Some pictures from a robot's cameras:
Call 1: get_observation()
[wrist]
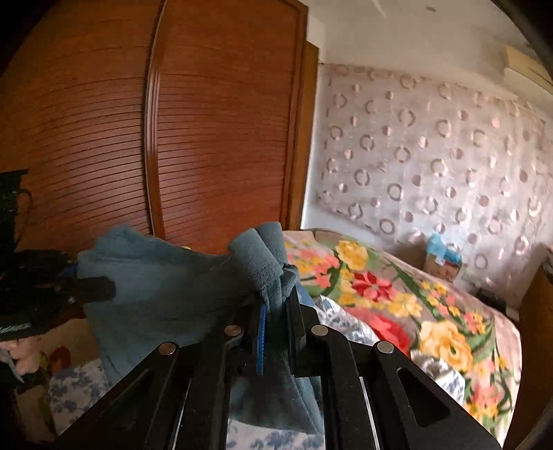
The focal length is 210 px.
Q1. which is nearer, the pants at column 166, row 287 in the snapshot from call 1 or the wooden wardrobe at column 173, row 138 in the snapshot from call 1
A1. Of the pants at column 166, row 287 in the snapshot from call 1 and the wooden wardrobe at column 173, row 138 in the snapshot from call 1, the camera is closer to the pants.

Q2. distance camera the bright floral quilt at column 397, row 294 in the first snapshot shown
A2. Looking through the camera, the bright floral quilt at column 397, row 294 in the first snapshot shown is about 32.1 in away.

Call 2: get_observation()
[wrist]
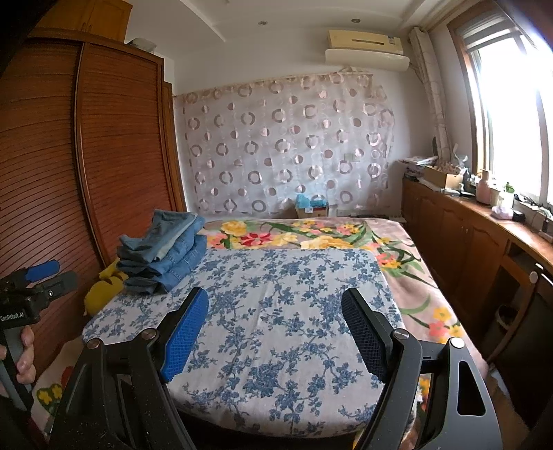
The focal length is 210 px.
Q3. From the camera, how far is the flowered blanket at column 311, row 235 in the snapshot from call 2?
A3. The depth of the flowered blanket at column 311, row 235 in the snapshot from call 2 is 54.3 in.

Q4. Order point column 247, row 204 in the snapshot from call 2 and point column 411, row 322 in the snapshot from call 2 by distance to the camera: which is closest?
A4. Comparing how far point column 247, row 204 in the snapshot from call 2 and point column 411, row 322 in the snapshot from call 2 are from the camera, the nearer is point column 411, row 322 in the snapshot from call 2.

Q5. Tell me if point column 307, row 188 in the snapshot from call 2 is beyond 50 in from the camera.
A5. Yes.

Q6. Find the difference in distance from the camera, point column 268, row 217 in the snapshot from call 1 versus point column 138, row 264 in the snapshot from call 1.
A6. The additional distance from the camera to point column 268, row 217 in the snapshot from call 1, beyond point column 138, row 264 in the snapshot from call 1, is 38.0 in.

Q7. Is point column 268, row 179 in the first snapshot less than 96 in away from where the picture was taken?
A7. Yes.

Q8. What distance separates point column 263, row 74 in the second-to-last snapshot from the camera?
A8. Point column 263, row 74 in the second-to-last snapshot has a depth from the camera of 29.1 in.

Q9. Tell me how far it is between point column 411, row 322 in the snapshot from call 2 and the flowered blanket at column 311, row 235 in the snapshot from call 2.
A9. Going straight from point column 411, row 322 in the snapshot from call 2 to the flowered blanket at column 311, row 235 in the snapshot from call 2 covers 32.7 in.

